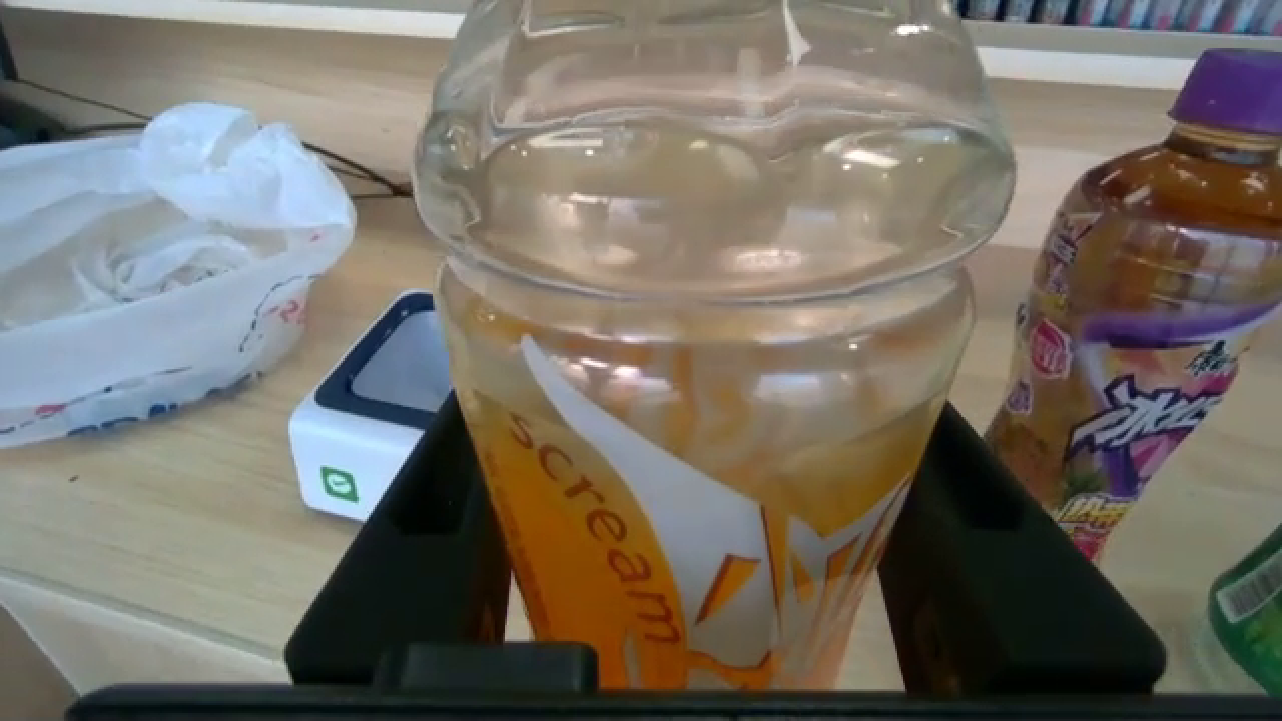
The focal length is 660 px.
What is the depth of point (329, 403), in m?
0.27
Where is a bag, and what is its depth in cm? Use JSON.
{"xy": [215, 181], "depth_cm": 40.1}
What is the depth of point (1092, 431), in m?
0.21
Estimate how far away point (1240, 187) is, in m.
0.18
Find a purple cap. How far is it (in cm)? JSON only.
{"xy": [1230, 97], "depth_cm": 17.5}
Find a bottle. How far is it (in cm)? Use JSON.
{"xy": [1154, 293], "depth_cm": 18.7}
